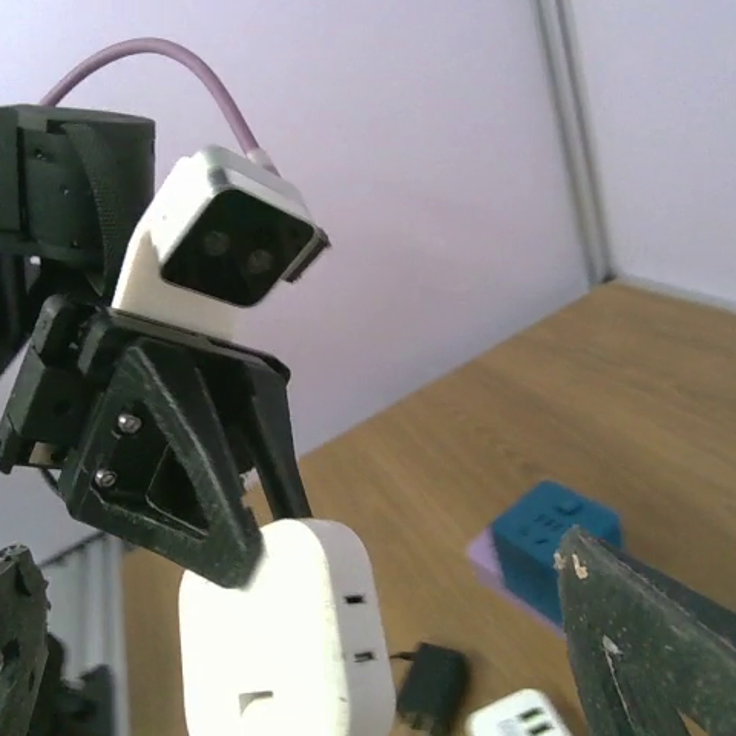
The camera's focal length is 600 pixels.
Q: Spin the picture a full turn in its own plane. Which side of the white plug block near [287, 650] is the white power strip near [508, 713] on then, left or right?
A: Right
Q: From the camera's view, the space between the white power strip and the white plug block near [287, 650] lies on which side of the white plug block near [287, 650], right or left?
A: Right
